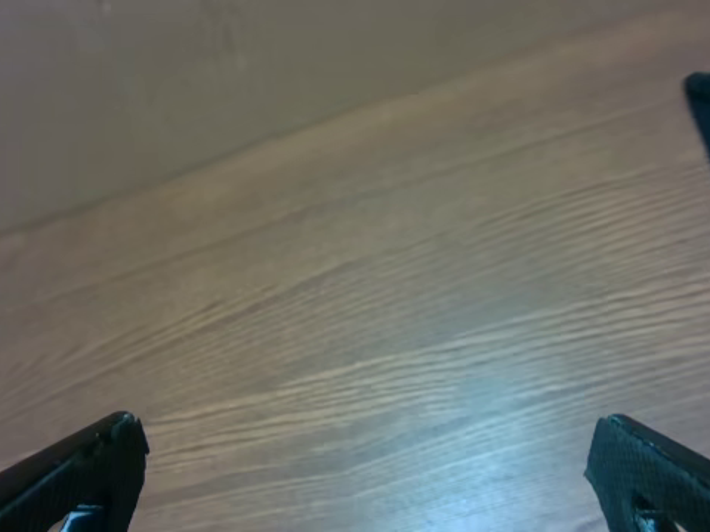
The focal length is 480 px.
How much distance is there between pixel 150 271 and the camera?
0.613 metres

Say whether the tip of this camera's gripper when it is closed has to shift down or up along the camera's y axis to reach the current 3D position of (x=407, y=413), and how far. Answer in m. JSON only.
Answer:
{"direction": "down", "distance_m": 0.092}

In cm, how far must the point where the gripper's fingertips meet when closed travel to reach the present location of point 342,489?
33.4

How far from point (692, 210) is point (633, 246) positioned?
2.64 inches

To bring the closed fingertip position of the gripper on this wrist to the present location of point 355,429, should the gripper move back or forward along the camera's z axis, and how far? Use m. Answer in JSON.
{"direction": "forward", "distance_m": 0.323}

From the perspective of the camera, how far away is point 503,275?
0.459 m

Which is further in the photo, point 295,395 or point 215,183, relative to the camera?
point 215,183

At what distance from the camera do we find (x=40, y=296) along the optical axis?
2.139ft

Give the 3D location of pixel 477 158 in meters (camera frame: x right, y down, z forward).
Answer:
(0.142, -0.125, 0.554)

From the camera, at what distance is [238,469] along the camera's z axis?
0.430m

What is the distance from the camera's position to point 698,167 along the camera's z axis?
1.506ft

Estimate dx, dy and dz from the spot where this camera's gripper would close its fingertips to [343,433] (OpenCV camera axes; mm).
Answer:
(-12, 112, 324)

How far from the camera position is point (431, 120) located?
615 mm

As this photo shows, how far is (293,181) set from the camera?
62.9 cm

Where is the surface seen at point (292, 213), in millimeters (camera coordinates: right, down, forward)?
(-77, -65, 595)

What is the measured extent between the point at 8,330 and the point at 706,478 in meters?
0.758

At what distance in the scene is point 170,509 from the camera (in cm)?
42.8

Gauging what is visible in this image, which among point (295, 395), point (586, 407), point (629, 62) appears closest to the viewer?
point (586, 407)

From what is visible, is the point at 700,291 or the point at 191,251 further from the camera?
the point at 191,251

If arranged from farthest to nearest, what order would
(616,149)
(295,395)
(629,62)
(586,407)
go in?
1. (629,62)
2. (616,149)
3. (295,395)
4. (586,407)

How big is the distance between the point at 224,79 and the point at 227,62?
22 millimetres

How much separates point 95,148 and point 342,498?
1.839ft

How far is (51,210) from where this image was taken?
2.412ft

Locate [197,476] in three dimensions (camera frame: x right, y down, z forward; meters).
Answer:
(-0.143, 0.192, 0.439)

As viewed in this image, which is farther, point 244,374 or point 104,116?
point 104,116

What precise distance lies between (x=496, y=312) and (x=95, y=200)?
0.614 m

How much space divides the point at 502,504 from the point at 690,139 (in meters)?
0.409
